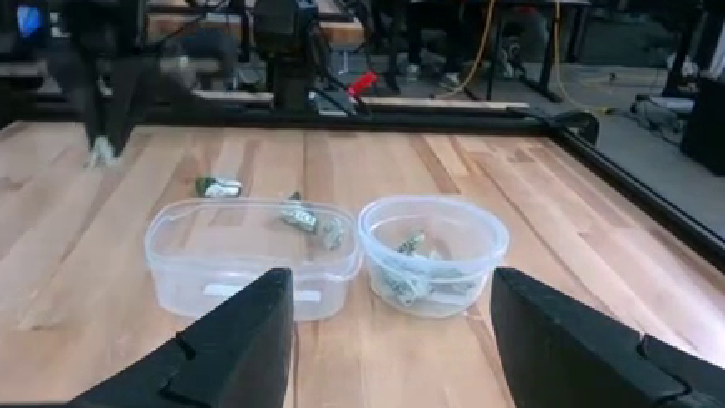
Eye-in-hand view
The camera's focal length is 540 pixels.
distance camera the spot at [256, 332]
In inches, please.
3 inches
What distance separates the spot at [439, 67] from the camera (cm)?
374 centimeters
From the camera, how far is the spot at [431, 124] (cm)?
75 centimeters
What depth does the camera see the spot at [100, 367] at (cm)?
31 centimeters
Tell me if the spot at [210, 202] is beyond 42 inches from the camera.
no
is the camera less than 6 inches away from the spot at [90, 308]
no
